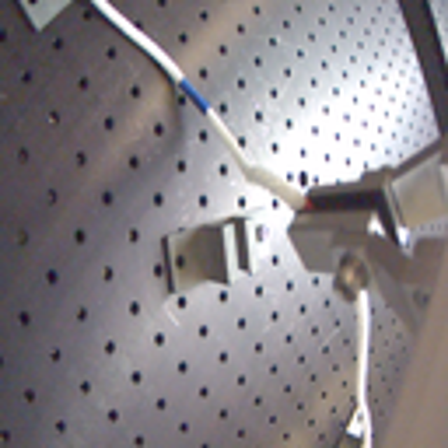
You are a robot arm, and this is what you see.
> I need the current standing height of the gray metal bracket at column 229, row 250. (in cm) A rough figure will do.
3 centimetres.
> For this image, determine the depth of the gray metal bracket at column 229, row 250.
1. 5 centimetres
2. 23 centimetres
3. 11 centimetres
2. 23 centimetres
